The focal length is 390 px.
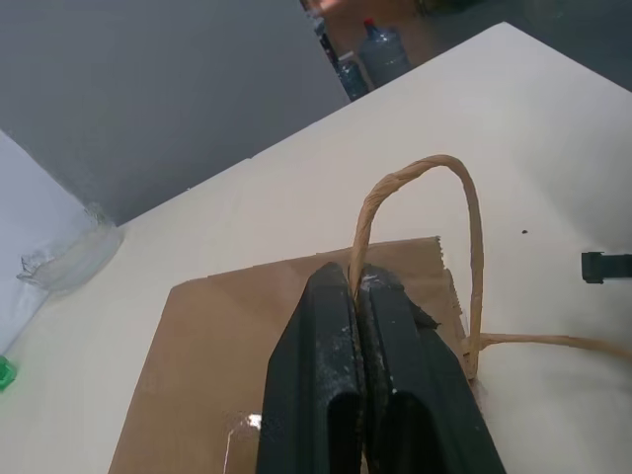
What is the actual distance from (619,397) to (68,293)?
0.684 m

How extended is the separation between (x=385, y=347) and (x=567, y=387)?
15.2cm

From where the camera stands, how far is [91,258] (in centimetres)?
60.0

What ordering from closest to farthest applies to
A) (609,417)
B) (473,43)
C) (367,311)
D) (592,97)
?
1. (367,311)
2. (609,417)
3. (592,97)
4. (473,43)

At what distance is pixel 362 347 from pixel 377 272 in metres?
0.020

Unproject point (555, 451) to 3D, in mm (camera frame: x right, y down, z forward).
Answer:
(97, 84, 155)

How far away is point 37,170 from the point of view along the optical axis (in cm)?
71.3

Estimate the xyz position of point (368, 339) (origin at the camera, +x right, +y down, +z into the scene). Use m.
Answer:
(0.010, 0.017, 0.068)

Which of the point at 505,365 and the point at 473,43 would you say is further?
the point at 473,43

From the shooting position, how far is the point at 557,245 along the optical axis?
0.220m

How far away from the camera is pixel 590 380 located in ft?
0.547

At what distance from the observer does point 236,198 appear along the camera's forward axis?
52.5cm

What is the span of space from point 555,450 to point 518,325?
6.0 centimetres

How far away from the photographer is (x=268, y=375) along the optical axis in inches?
2.57

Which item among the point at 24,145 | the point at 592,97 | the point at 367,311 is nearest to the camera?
the point at 367,311

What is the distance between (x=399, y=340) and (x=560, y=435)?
14.2 centimetres

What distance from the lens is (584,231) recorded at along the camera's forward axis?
218 mm

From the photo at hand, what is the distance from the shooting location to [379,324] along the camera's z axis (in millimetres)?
68

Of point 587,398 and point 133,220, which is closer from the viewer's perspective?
point 587,398

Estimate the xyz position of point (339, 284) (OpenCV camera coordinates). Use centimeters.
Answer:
(0.5, 0.9, 7.9)

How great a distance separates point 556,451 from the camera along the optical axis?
0.155 meters

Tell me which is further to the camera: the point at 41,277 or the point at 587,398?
the point at 41,277
